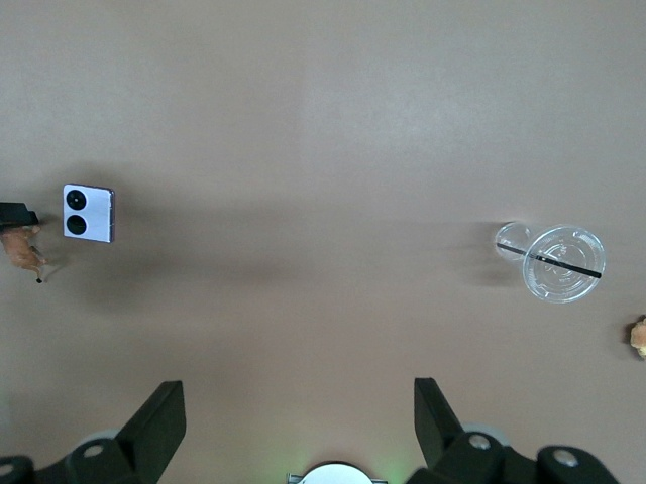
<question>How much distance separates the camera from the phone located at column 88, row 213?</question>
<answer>60.1 cm.</answer>
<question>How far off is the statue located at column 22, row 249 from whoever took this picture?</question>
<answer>58.3 cm.</answer>
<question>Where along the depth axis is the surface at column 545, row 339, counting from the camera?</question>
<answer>63.8 cm.</answer>
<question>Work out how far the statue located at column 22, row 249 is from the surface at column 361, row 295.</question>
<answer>52.3 cm.</answer>
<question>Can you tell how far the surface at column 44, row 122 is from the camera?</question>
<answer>59.5 cm.</answer>
